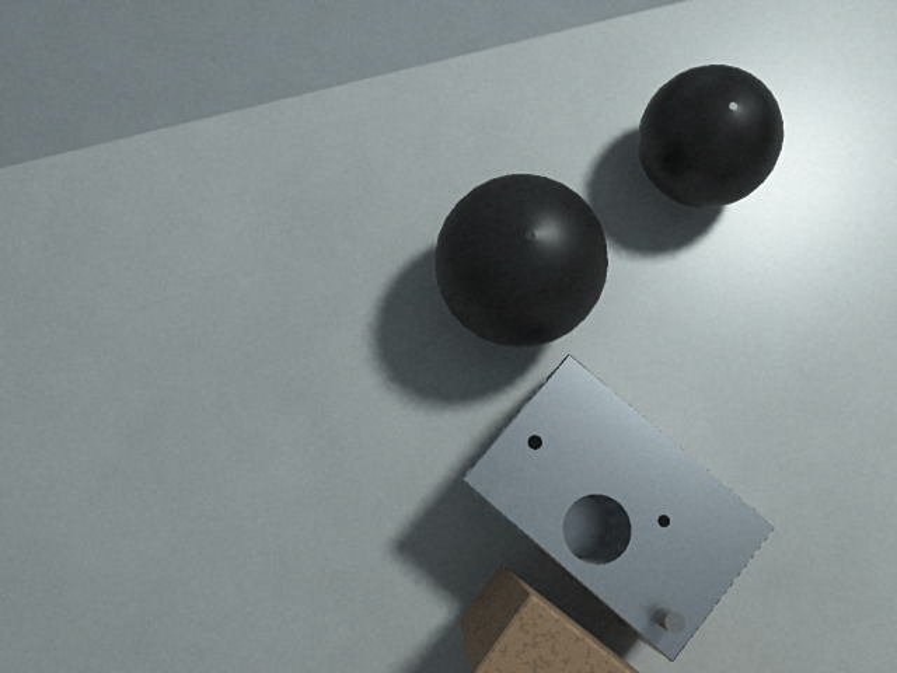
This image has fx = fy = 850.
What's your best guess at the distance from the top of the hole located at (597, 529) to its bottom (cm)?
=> 4
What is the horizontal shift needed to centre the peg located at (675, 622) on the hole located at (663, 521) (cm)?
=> 3
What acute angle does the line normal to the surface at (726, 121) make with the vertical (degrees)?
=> 12
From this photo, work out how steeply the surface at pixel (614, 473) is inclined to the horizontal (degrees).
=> 0
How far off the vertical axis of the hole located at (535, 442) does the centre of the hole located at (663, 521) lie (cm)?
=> 5
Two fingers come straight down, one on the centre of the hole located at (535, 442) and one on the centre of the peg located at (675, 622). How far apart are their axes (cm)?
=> 7
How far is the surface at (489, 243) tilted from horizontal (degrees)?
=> 24
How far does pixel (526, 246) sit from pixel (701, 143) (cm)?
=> 8
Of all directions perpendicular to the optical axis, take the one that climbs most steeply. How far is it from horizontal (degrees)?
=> 11
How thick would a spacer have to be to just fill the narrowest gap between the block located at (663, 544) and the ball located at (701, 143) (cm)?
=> 8
